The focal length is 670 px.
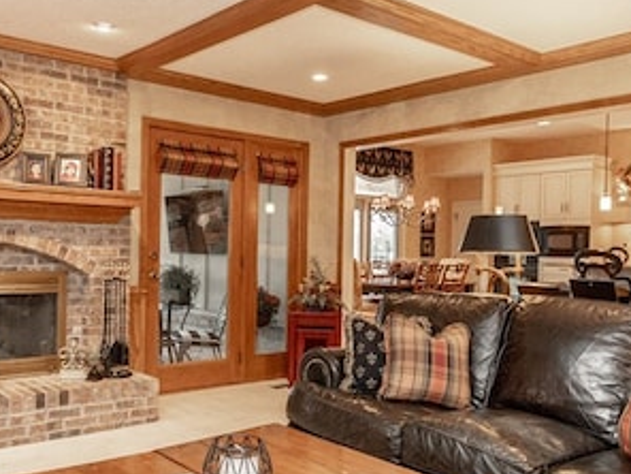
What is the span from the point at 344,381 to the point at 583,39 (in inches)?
105

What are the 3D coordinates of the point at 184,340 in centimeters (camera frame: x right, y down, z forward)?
(-112, 88, 559)

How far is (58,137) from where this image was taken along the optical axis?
466 centimetres

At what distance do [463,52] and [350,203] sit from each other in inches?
88.1

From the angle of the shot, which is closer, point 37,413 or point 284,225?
point 37,413

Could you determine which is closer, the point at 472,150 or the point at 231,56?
the point at 231,56

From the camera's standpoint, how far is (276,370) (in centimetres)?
625

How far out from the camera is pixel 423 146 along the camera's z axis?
10150 millimetres

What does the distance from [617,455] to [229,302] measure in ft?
12.4

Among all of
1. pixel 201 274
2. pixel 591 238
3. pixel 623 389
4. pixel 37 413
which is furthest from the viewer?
pixel 591 238

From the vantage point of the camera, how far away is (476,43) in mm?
4375

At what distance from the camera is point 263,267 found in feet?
20.2

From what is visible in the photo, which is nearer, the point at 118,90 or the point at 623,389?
the point at 623,389

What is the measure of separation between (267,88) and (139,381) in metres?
2.63

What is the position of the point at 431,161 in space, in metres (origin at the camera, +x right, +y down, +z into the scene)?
(1.67, -1.10, 10.19)

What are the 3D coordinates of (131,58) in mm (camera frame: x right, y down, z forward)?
(-1320, -1258, 4732)

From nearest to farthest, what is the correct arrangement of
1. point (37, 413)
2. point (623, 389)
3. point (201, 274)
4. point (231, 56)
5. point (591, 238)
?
1. point (623, 389)
2. point (37, 413)
3. point (231, 56)
4. point (201, 274)
5. point (591, 238)

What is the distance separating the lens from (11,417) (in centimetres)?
384

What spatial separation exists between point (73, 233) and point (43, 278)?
15.0 inches

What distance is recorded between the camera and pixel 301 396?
3.43 meters

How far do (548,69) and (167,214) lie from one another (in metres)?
3.02

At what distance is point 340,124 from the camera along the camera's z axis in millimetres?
6478

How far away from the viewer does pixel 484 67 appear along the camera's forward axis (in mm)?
4914
